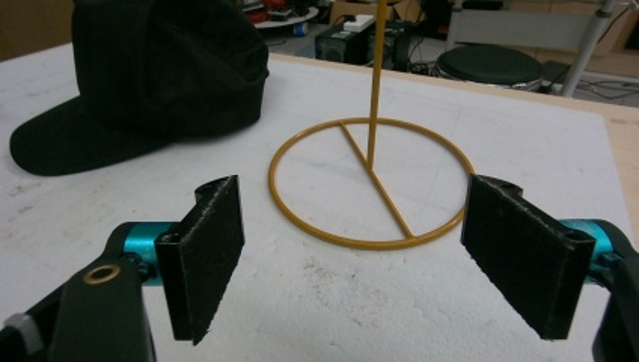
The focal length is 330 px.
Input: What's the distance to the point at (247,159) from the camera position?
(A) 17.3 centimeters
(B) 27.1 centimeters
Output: B
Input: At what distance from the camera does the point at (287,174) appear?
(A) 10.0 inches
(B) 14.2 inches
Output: A
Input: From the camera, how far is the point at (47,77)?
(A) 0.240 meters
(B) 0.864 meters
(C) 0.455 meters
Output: C
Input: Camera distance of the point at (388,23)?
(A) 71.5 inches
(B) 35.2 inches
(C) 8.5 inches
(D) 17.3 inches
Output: A
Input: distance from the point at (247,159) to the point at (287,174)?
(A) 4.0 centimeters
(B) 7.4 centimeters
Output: A
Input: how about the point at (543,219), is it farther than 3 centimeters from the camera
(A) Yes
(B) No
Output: A
